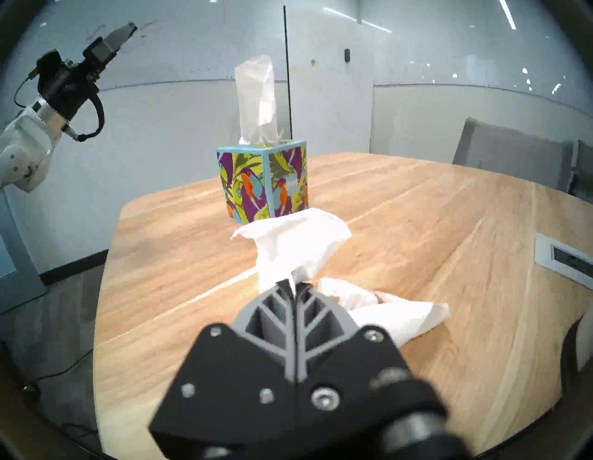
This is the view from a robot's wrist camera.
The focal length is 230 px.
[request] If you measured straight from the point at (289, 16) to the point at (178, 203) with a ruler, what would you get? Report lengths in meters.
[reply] Around 1.984 m.
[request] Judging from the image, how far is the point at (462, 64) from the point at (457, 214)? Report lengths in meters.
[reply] It's about 2.488 m.
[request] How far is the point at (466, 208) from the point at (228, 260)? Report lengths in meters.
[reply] Estimated: 0.459 m.
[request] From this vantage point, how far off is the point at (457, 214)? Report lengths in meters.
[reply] Looks like 0.393 m.
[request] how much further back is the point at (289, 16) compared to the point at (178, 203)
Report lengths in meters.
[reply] 1.079 m behind.
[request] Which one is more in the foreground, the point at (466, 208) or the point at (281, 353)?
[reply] That would be the point at (281, 353).
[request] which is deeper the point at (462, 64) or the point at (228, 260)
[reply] the point at (462, 64)
